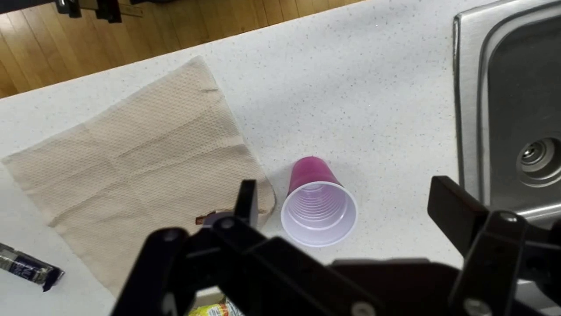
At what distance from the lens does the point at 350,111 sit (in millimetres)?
459

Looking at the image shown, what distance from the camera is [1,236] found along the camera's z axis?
53.0cm

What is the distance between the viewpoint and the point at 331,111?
45.8cm

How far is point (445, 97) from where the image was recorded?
45.4 centimetres

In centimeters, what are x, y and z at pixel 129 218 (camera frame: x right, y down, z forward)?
(-24.9, 10.3, 51.6)

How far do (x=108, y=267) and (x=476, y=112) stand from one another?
0.639 m

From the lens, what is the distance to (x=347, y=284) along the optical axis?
0.076 meters

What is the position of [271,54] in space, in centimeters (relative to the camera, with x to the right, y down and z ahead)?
(-1.6, -13.3, 42.8)

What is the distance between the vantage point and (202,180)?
1.617ft

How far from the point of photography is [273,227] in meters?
0.529

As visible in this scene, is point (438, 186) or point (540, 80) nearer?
point (438, 186)

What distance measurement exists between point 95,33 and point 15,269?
0.993 m

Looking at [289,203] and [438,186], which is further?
[289,203]

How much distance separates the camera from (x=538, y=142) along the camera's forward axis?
64.1 centimetres

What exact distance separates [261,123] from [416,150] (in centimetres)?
23.7

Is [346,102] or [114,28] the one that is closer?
[346,102]

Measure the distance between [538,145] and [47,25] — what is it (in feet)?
5.220
